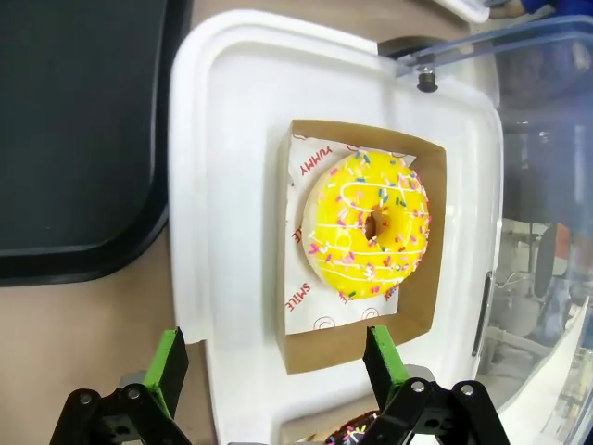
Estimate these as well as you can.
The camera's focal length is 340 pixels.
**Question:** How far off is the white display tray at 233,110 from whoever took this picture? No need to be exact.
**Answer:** Approximately 18 centimeters.

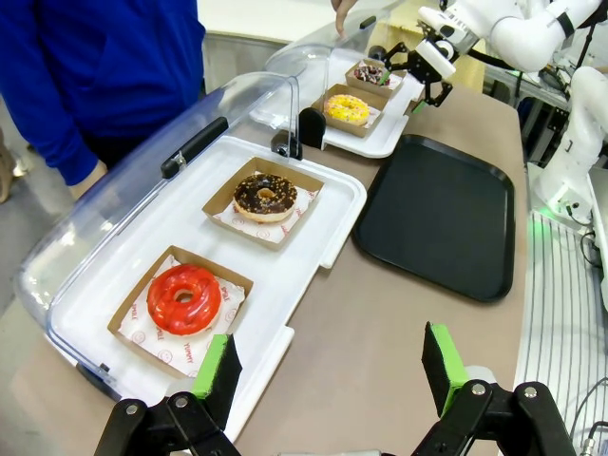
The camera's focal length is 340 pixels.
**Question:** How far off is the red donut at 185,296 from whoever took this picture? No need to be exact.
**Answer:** Approximately 40 centimeters.

